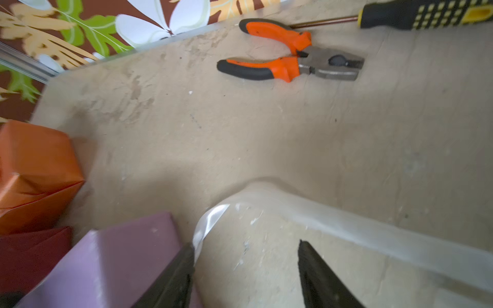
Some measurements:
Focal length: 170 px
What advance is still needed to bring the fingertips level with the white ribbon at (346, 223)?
Something like 0.040 m.

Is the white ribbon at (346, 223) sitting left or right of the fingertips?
Right.

